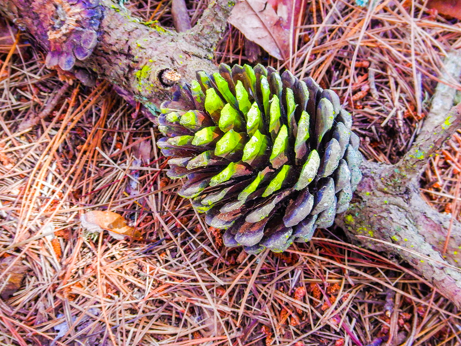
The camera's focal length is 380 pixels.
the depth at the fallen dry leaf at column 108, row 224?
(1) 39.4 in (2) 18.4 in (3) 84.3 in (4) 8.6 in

4

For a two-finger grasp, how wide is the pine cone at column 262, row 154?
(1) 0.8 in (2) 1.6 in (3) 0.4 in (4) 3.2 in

4

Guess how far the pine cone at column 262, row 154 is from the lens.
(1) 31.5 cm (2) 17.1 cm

2

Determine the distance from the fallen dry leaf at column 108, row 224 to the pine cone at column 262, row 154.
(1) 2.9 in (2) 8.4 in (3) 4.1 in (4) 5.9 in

3

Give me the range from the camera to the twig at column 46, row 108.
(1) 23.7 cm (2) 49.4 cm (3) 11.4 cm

1

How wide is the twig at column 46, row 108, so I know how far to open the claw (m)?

0.005 m.

